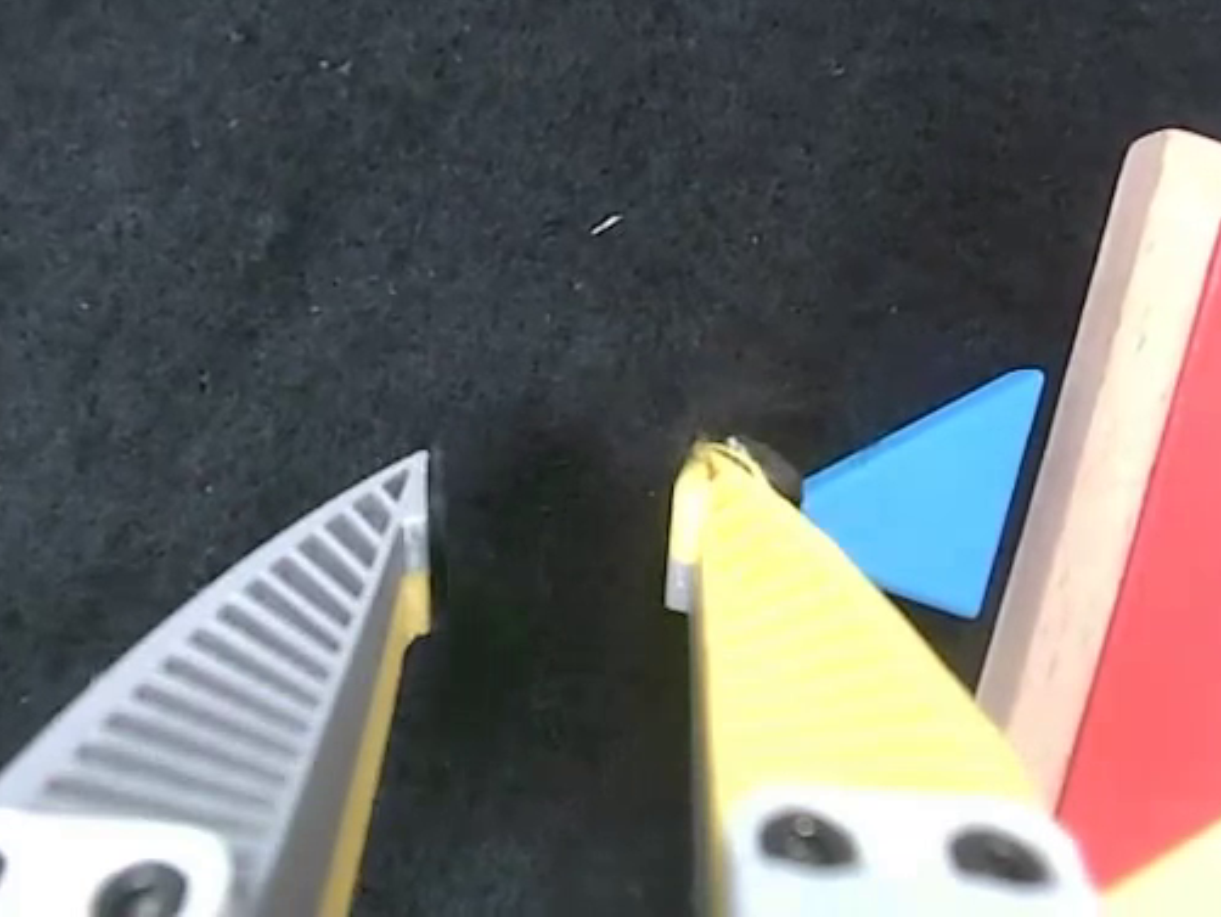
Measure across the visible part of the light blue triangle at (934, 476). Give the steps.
Physical size ≈ 2.1 cm
Opposite edges: (851, 453), (1013, 498)
Size in the image = √((1013 - 851)² + (498 - 453)²) = 168 px
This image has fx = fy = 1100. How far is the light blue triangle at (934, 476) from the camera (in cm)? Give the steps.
Depth = focal length × physical size / size in the image = 1100 × 2.1 / 168 = 13.8 cm
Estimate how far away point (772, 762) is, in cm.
8.4
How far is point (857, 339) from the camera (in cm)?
14.9
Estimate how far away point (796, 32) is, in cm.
15.1
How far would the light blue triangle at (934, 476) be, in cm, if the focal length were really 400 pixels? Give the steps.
Depth = focal length × physical size / size in the image = 400 × 2.1 / 168 = 5.0 cm
